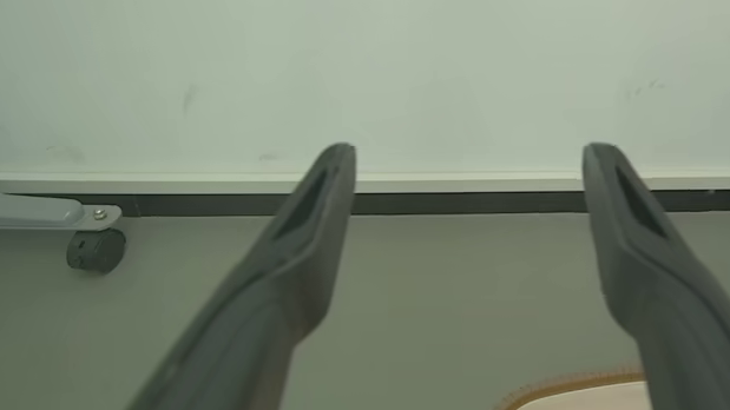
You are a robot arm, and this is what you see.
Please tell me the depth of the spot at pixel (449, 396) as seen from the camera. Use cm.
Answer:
I'd estimate 60.6 cm.
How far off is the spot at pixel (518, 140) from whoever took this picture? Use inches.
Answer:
Estimated at 28.6 in.
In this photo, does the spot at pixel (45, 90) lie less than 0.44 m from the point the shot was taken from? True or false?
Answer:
False.
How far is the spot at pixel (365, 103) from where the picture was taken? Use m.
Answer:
It's 0.708 m away.
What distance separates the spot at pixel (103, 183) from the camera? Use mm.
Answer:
Roughly 790 mm.
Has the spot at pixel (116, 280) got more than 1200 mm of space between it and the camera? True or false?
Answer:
False.
